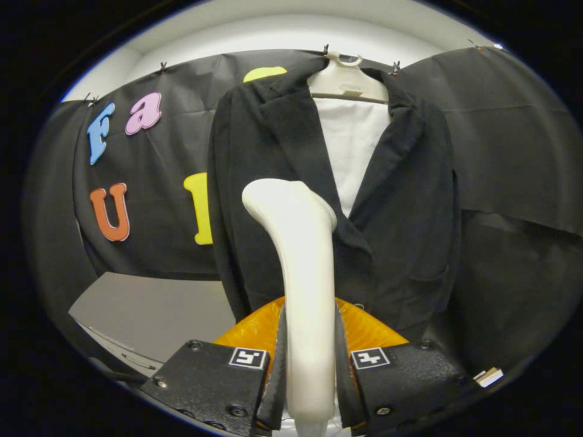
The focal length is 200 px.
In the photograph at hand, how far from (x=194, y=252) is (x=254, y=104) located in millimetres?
718

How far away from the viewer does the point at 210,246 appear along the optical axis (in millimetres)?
747

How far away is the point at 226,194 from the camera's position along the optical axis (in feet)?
0.84

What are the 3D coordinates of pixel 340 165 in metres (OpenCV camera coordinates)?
(0.062, -0.078, 0.239)

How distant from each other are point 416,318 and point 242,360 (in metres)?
0.37

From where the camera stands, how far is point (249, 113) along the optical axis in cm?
22.4

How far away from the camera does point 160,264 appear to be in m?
0.73

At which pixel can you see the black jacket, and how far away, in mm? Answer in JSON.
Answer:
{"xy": [407, 212], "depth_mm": 244}

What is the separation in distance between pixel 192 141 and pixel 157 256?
0.57m

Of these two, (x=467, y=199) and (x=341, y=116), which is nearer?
(x=341, y=116)

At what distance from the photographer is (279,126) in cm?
21.0

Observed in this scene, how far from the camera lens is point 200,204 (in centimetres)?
68.4

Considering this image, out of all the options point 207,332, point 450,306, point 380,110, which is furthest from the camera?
point 450,306

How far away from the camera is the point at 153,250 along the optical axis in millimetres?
701

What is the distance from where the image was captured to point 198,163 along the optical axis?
64.4 centimetres

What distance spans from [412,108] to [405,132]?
63 mm

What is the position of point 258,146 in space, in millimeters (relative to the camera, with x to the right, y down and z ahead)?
(-43, -103, 227)

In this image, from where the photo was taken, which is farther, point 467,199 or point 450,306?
point 450,306
